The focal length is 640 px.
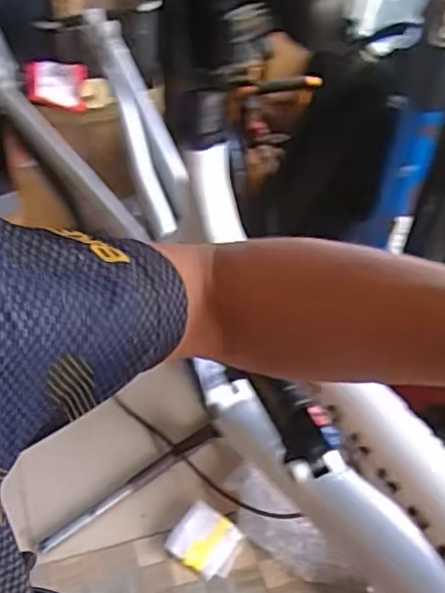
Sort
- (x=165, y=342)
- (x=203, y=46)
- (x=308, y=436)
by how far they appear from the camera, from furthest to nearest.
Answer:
(x=308, y=436)
(x=203, y=46)
(x=165, y=342)

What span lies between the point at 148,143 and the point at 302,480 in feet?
1.774

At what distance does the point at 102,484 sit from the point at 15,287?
1.364 metres

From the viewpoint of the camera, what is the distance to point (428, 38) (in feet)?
2.077

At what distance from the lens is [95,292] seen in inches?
11.74

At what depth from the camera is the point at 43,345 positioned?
27.8 cm

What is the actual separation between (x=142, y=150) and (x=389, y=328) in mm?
696

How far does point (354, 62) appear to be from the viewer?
1.613 metres

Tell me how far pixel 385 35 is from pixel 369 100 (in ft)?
0.562

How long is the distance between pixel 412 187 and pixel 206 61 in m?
0.367

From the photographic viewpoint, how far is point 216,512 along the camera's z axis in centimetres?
149.8

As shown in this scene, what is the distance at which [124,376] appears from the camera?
0.325 meters

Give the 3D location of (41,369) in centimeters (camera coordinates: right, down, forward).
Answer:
(-8.2, 3.4, 28.3)

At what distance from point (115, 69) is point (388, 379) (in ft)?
2.434

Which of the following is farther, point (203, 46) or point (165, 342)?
point (203, 46)

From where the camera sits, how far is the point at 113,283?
30.7cm

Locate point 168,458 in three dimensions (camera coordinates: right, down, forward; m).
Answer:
(-0.142, 0.422, 1.614)

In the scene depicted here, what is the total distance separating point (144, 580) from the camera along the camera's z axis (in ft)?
4.565

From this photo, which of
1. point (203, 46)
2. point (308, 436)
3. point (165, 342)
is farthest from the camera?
point (308, 436)

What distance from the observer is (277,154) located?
191.0 cm

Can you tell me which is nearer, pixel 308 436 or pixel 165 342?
pixel 165 342

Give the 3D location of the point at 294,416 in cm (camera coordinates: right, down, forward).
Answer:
(6.6, 11.4, 59.0)
